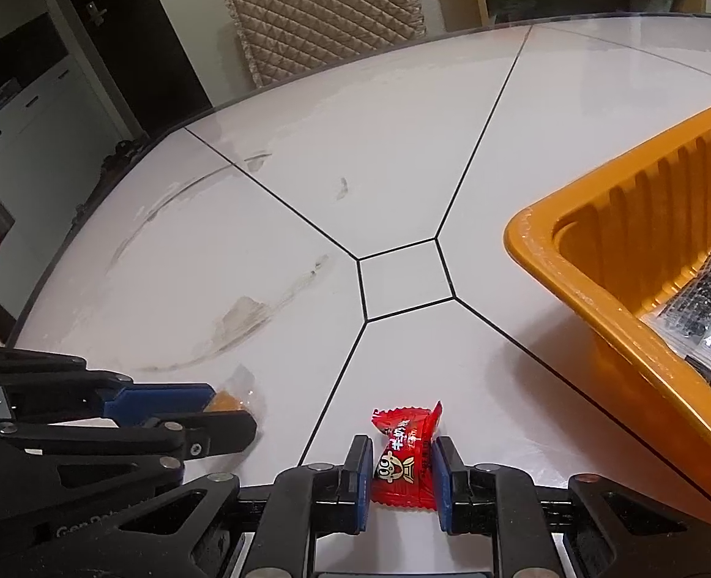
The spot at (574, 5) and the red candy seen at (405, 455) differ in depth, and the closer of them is the red candy seen at (405, 455).
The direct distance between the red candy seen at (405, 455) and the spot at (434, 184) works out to 19.3 centimeters.
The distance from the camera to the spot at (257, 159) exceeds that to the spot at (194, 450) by 22.4 centimeters.
